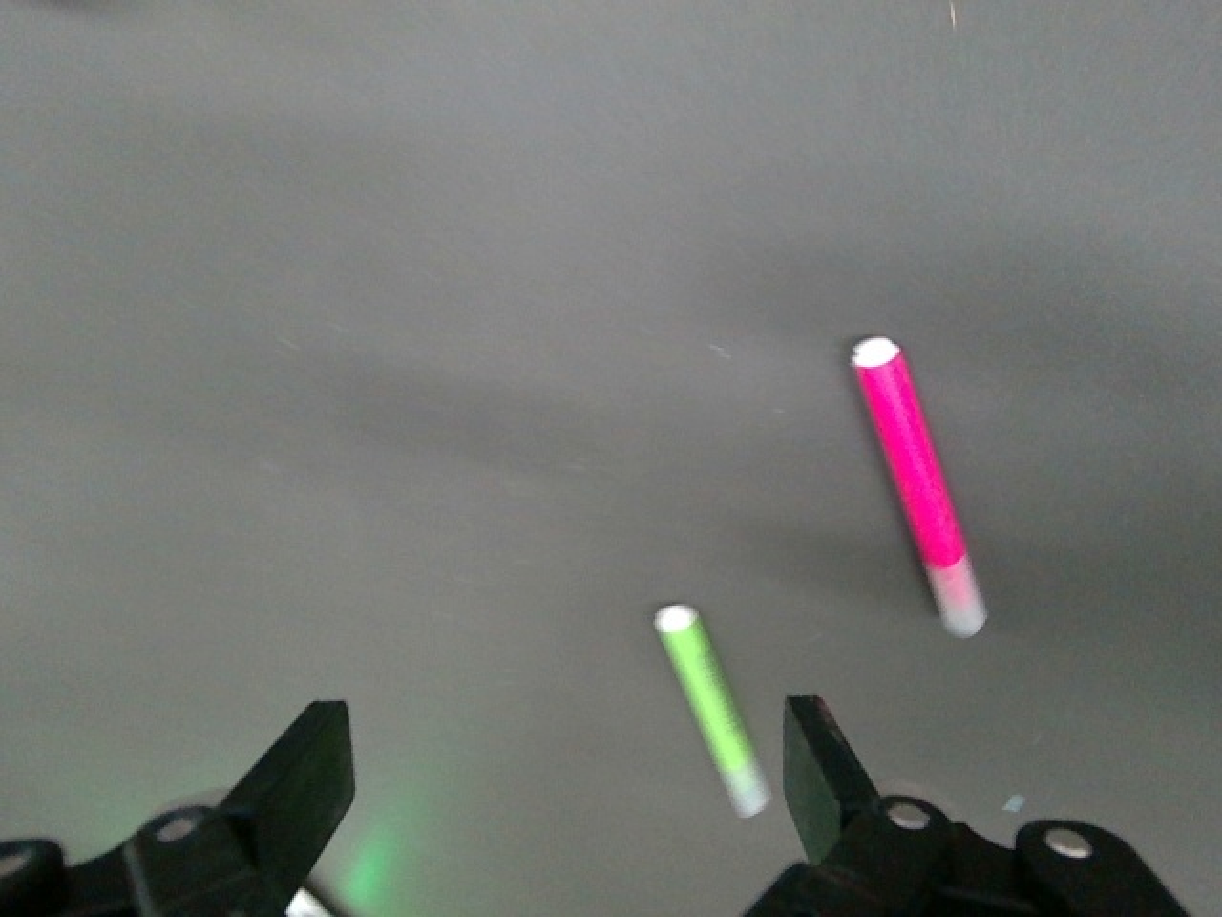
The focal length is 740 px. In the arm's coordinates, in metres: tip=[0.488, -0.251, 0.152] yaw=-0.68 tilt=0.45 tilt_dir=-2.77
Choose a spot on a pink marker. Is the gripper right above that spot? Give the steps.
Pink marker: at (881, 363)
Spot straight below the gripper: (680, 443)
Gap right in the picture ≈ 0.073 m
Gap up in the picture ≈ 0.042 m
Picture right, in the arm's axes = (cos(yaw), sin(yaw)) = (cos(-0.68), sin(-0.68)) = (0.778, -0.629)
Picture up, in the arm's axes = (-sin(yaw), cos(yaw)) = (0.629, 0.778)
Move = gap right · picture right + gap up · picture up = 0.073 · (0.778, -0.629) + 0.042 · (0.629, 0.778) = (0.083, -0.013) m
Target = tip + move = (0.488, -0.251) + (0.083, -0.013) = (0.571, -0.264) m
Distance to move = √(0.083² + (-0.013)²) = 0.084 m
Lined up (within 0.02 m)? 0.084 ≥ 0.02, so no
